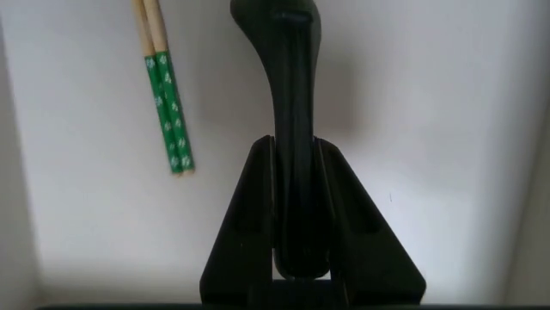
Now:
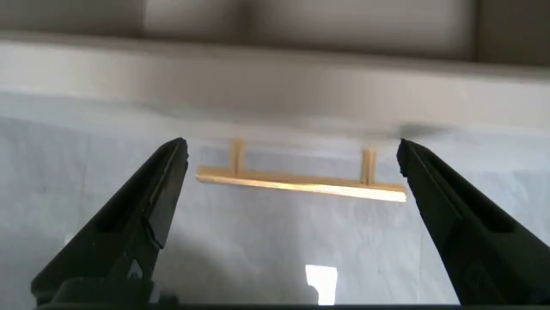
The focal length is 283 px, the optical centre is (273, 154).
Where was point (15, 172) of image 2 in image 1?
out of view
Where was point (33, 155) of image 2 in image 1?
out of view
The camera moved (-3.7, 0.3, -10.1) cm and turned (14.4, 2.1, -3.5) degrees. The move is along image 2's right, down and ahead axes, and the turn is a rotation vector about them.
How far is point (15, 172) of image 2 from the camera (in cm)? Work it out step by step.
Match in image 1: out of view, so can't triangulate
Depth by eye ~ 74.4 cm
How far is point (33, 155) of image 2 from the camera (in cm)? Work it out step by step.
Match in image 1: out of view, so can't triangulate
Depth by eye ~ 74.4 cm
